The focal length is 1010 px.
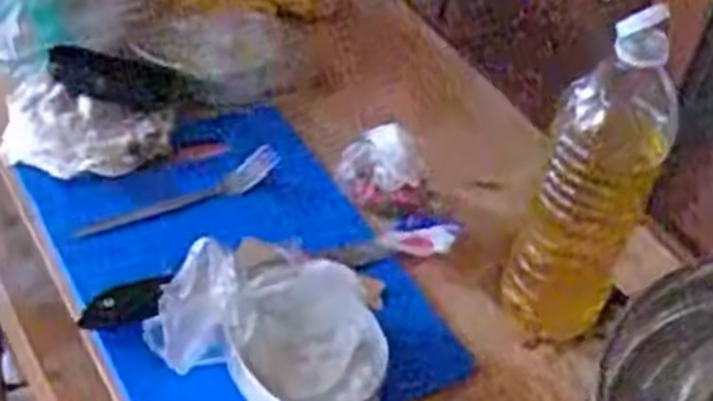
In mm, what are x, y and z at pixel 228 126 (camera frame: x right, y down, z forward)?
(-107, -62, 852)

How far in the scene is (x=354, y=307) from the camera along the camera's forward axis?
2.390 feet

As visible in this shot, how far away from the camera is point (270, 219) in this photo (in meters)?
0.833

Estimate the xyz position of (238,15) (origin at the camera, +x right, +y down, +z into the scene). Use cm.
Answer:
(-11.1, -17.4, 96.0)

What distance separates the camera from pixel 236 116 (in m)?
0.864

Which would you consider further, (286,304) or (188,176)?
(188,176)

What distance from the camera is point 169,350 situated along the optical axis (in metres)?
0.654

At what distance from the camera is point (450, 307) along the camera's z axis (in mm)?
785

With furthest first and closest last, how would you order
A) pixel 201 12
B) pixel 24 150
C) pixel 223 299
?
pixel 201 12 > pixel 24 150 > pixel 223 299

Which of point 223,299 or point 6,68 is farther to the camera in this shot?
point 6,68

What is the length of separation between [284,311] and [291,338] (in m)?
0.020

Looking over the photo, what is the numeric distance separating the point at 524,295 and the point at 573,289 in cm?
3.6

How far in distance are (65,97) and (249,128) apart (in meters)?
0.156

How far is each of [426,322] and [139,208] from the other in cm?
24.8

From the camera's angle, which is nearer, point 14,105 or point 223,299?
point 223,299

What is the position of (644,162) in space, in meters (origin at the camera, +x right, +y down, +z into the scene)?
(0.195, -0.025, 0.686)

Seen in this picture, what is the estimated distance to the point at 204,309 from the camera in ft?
2.161

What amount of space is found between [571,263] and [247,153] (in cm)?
27.9

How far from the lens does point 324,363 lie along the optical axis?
72.5 cm

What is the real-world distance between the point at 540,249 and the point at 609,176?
0.083 metres

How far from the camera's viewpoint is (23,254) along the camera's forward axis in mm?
787

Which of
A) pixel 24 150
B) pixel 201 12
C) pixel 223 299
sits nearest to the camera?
pixel 223 299

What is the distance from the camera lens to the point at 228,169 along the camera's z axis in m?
0.830
